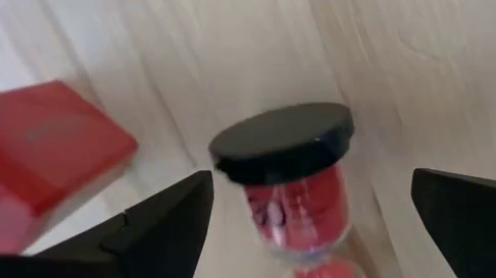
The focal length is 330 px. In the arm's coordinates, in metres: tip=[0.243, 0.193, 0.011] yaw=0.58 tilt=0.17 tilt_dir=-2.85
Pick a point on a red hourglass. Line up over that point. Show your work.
Red hourglass: at (289, 191)
Spot straight below the gripper: (318, 187)
Gap right in the image ≈ -0.008 m
Gap up in the image ≈ 0.003 m
Image right, in the arm's axes = (cos(yaw), sin(yaw)) = (cos(0.58), sin(0.58)) = (0.836, 0.548)
Image up, in the arm's axes = (-sin(yaw), cos(yaw)) = (-0.548, 0.836)
Move = gap right · image right + gap up · image up = -0.008 · (0.836, 0.548) + 0.003 · (-0.548, 0.836) = (-0.008, -0.002) m
Goal = tip + move = (0.243, 0.193) + (-0.008, -0.002) = (0.235, 0.191) m
Distance to move = √((-0.008)² + (-0.002)²) = 0.008 m
Lined up to begin with (within 0.02 m)? 0.008 < 0.02, so yes
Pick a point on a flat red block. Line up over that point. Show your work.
Flat red block: at (31, 155)
Spot straight below the gripper: (318, 187)
Gap right in the image ≈ -0.088 m
Gap up in the image ≈ 0.012 m
Image right, in the arm's axes = (cos(yaw), sin(yaw)) = (cos(0.58), sin(0.58)) = (0.836, 0.548)
Image up, in the arm's axes = (-sin(yaw), cos(yaw)) = (-0.548, 0.836)
Move = gap right · image right + gap up · image up = -0.088 · (0.836, 0.548) + 0.012 · (-0.548, 0.836) = (-0.080, -0.038) m
Goal = tip + move = (0.243, 0.193) + (-0.080, -0.038) = (0.163, 0.155) m
Distance to move = √((-0.080)² + (-0.038)²) = 0.089 m
Lined up to begin with (within 0.02 m)? 0.089 ≥ 0.02, so no
